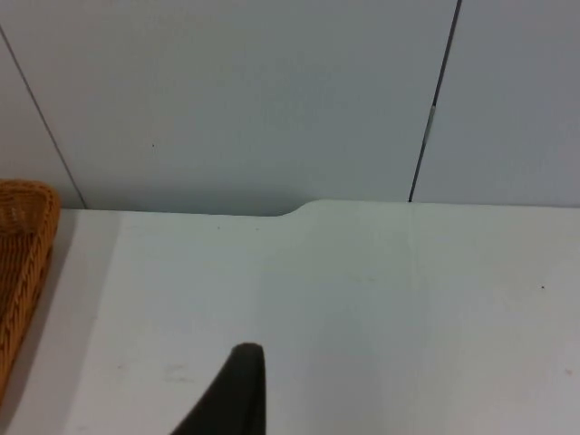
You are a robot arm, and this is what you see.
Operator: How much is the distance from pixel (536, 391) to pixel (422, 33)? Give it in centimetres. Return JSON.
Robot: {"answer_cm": 33.7}
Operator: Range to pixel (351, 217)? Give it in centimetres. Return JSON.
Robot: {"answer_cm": 64.9}
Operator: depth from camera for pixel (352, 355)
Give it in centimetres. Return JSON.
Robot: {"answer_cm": 53.6}
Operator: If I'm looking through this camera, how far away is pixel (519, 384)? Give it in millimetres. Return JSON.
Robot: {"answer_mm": 514}
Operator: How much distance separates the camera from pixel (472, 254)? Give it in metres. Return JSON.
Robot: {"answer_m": 0.611}
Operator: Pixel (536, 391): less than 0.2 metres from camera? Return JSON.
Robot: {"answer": false}
